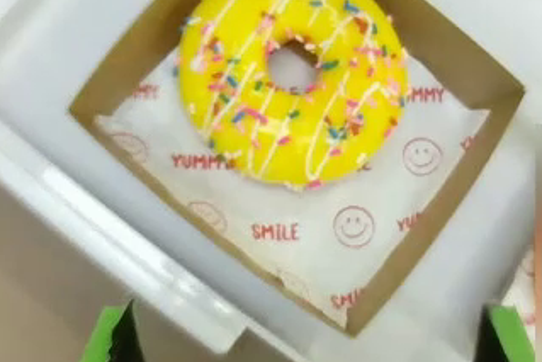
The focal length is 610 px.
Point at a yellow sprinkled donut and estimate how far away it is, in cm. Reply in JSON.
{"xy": [282, 136], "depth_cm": 22.7}
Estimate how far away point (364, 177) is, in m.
0.262
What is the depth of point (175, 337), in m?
0.249
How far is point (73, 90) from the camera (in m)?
0.250
